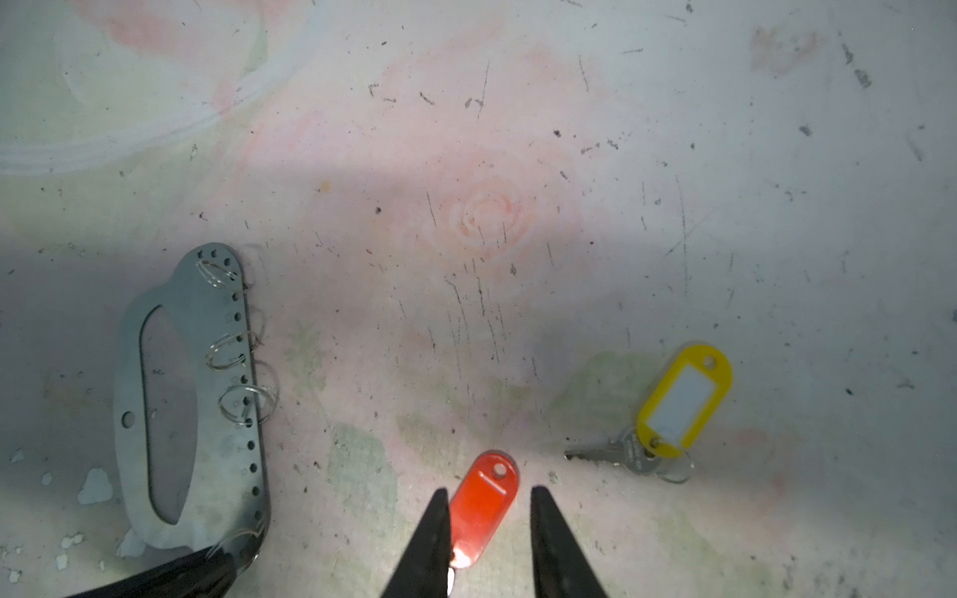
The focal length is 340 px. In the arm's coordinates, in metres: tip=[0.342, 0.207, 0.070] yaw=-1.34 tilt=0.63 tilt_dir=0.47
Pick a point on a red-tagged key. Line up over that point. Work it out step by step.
Red-tagged key: pixel (484, 509)
Where the gripper would land: (504, 454)
Gap right in the picture ≈ -0.009 m
Gap up in the picture ≈ -0.021 m
Picture right, in the arm's axes = (cos(yaw), sin(yaw)) = (cos(-1.34), sin(-1.34)) = (0.229, -0.973)
Picture up, in the arm's axes = (-sin(yaw), cos(yaw)) = (0.973, 0.229)
Move = gap right * picture right + gap up * picture up = -0.009 * (0.229, -0.973) + (-0.021) * (0.973, 0.229) = (-0.022, 0.004) m
New position = tip + move = (0.342, 0.207) + (-0.022, 0.004) = (0.320, 0.211) m
Distance to move = sqrt((-0.022)^2 + 0.004^2) = 0.022 m
Lined up to begin with (within 0.02 m)? 0.022 >= 0.02, so no
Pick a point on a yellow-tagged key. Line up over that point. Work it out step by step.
Yellow-tagged key: pixel (679, 409)
Where the gripper would land: (504, 454)
Gap right in the picture ≈ 0.074 m
Gap up in the picture ≈ 0.019 m
Picture right, in the arm's axes = (cos(yaw), sin(yaw)) = (cos(-1.34), sin(-1.34)) = (0.229, -0.973)
Picture up, in the arm's axes = (-sin(yaw), cos(yaw)) = (0.973, 0.229)
Move = gap right * picture right + gap up * picture up = 0.074 * (0.229, -0.973) + 0.019 * (0.973, 0.229) = (0.035, -0.068) m
New position = tip + move = (0.342, 0.207) + (0.035, -0.068) = (0.377, 0.139) m
Distance to move = sqrt(0.035^2 + (-0.068)^2) = 0.076 m
Lined up to begin with (within 0.02 m)? 0.076 >= 0.02, so no
